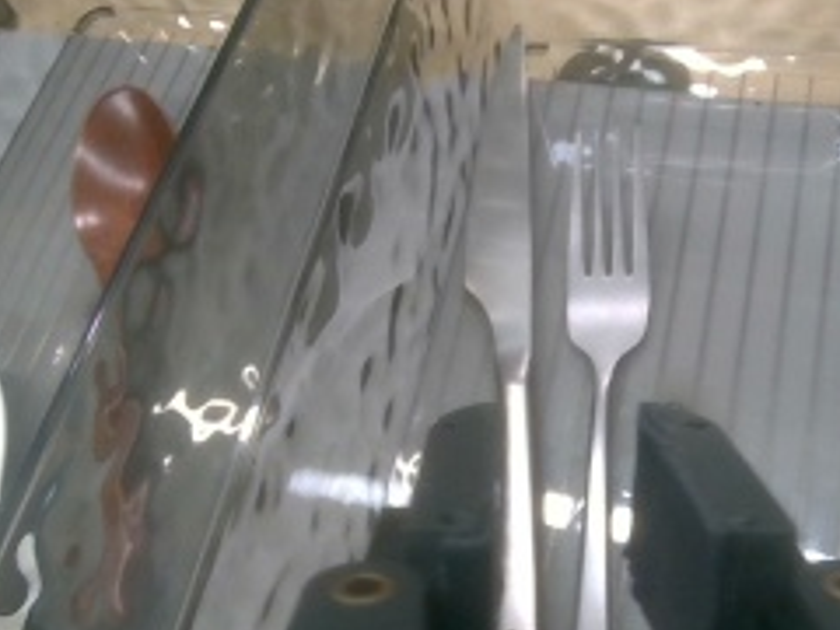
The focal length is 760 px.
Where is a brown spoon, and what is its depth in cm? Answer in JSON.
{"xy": [127, 141], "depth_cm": 25.1}
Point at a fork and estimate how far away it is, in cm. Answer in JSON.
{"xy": [610, 267], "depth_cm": 22.7}
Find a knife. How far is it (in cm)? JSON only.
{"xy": [498, 236], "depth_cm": 23.3}
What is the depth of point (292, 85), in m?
0.207
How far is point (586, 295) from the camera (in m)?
0.225
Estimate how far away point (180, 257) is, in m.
0.180
